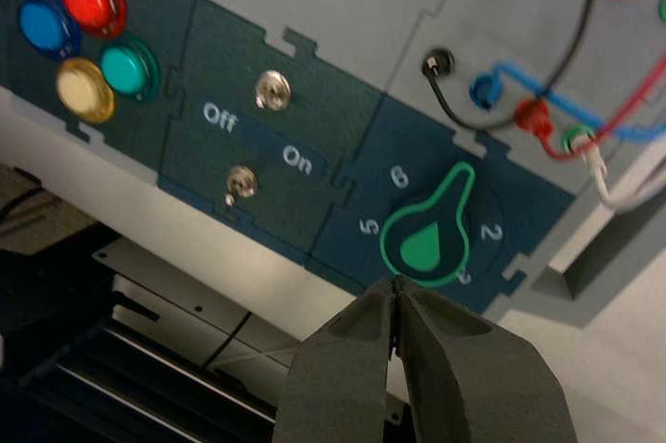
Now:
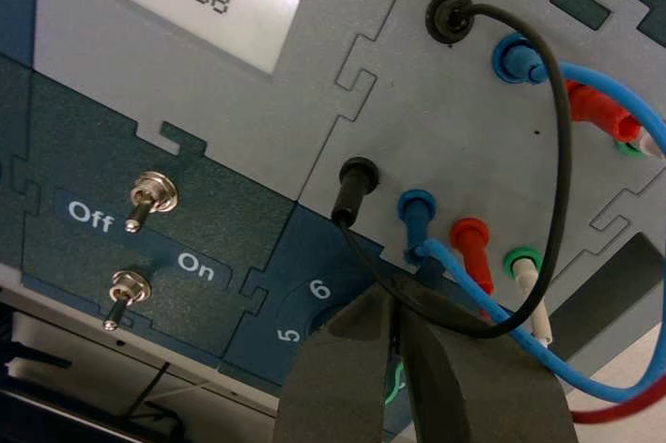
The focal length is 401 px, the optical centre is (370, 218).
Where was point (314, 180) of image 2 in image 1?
[400, 72]
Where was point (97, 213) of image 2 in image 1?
[225, 114]
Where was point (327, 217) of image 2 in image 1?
[409, 104]
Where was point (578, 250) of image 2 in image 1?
[631, 123]
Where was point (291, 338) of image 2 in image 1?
[371, 229]
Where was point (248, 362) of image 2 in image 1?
[331, 258]
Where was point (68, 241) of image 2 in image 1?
[198, 141]
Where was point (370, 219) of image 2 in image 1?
[445, 105]
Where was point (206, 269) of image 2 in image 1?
[305, 162]
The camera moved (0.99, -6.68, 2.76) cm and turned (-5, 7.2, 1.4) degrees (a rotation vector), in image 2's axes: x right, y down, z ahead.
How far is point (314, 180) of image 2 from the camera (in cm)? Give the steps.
Same point in image 1: (400, 72)
Lens distortion: small
Without the rotation = (400, 72) rotated by (5, -7.2, -1.4) degrees = (346, 31)
Shift in y = 31 - 180 = -149 px
Pixels from centre = 31 - 218 = -187 px
Depth = (focal length * move down - pixels from centre * move ahead) / shift = (401 * (-6.68) - (-187) * 2.76) / (-149) = (-2678.68 - (-516.12)) / (-149) = -2162.56 / (-149) = 14.5 cm
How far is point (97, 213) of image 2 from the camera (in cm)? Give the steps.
Same point in image 1: (225, 114)
Lens distortion: small
Without the rotation = (225, 114) rotated by (5, -7.2, -1.4) degrees = (157, 73)
Shift in y = 73 - 213 = -140 px
Pixels from centre = 73 - 218 = -145 px
Depth = (focal length * move down - pixels from centre * move ahead) / shift = (401 * (-6.68) - (-145) * 2.76) / (-140) = (-2678.68 - (-400.2)) / (-140) = -2278.48 / (-140) = 16.3 cm
